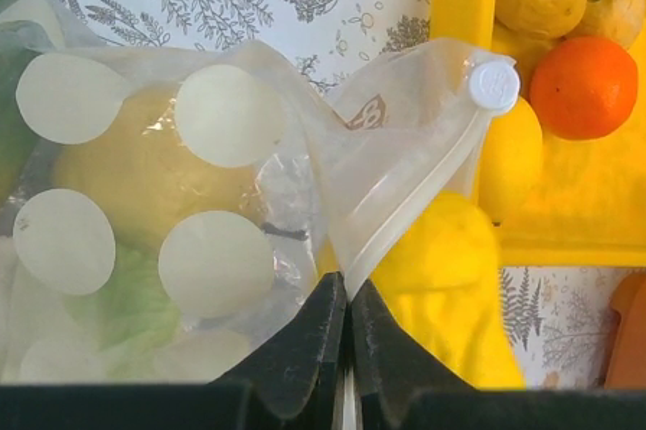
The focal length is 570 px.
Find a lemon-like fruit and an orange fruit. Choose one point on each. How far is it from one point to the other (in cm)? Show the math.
Lemon-like fruit: pixel (514, 147), depth ≈ 34.6 cm
Orange fruit: pixel (584, 82), depth ≈ 39.1 cm
Offset in the image plane ≈ 8.1 cm
Depth offset = 39.1 − 34.6 = 4.5 cm
Total distance = √(offset in the image plane² + depth offset²) = √(8.1² + 4.5²) = 9.3 cm
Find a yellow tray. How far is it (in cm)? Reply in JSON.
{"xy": [635, 198], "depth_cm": 54.8}
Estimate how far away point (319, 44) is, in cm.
33.2
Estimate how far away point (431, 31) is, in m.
0.377
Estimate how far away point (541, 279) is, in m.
0.475
